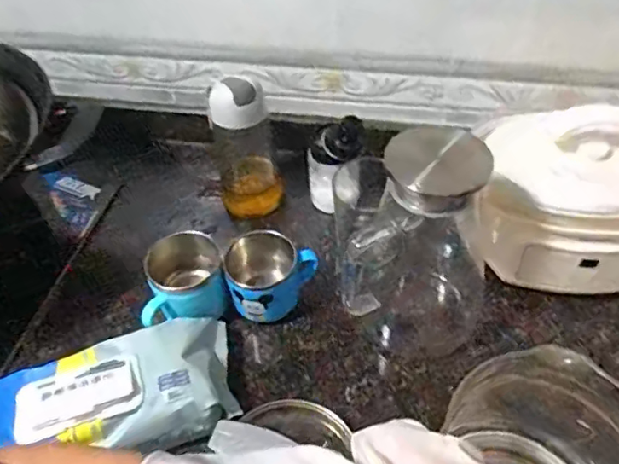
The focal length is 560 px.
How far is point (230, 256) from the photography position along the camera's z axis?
63.0 centimetres

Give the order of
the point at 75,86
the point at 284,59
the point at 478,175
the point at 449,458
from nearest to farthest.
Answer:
the point at 449,458 → the point at 478,175 → the point at 284,59 → the point at 75,86

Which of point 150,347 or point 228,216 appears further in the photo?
point 228,216

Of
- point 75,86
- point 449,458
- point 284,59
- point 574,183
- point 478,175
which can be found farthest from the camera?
point 75,86

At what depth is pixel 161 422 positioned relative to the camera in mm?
509

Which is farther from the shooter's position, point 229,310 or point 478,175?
point 229,310

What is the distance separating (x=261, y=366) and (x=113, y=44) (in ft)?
1.69

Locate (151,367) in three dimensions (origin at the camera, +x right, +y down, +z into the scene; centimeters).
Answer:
(-15.1, 12.9, 53.5)

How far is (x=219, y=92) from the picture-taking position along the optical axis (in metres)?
0.64

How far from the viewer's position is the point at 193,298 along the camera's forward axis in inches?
23.11

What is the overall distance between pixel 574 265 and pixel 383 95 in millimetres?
336

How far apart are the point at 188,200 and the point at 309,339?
0.28m

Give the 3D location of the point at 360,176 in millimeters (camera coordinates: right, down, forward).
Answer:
(65, -71, 722)

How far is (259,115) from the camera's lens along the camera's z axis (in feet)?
2.14

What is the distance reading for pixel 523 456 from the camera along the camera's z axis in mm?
476

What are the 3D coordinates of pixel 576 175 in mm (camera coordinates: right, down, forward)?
(285, -61, 598)

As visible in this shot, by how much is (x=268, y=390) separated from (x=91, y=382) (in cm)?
17.8

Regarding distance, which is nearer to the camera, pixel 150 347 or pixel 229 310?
pixel 150 347

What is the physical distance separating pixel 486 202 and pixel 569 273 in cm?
12.1

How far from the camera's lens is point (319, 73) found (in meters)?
0.76

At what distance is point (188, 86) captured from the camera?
80.4cm

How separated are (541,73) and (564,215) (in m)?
0.23

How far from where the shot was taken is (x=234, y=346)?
0.61 m
